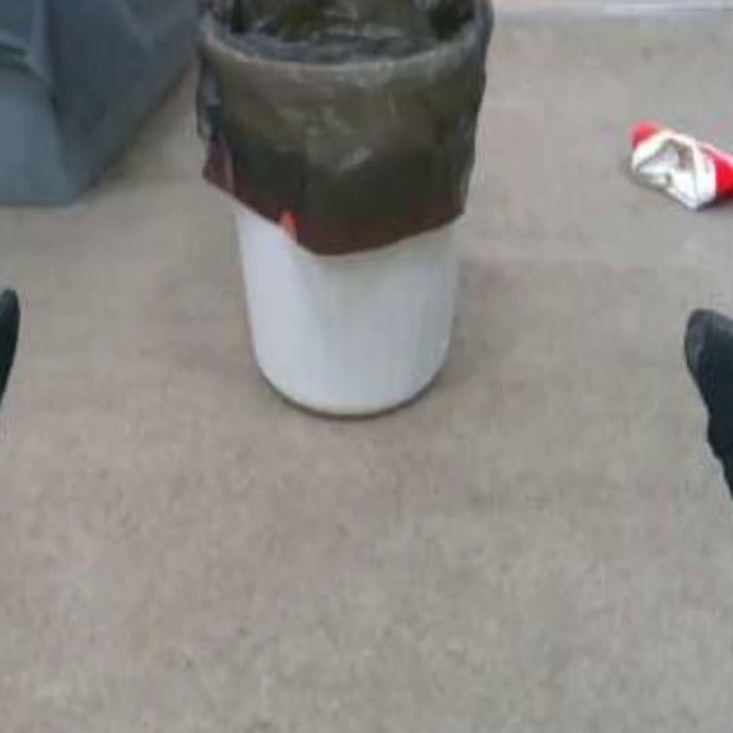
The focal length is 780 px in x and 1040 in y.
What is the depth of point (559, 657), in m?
0.509
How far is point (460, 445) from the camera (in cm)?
66.7
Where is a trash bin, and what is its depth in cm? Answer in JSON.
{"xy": [340, 92], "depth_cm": 57.5}
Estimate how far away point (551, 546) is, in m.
0.577
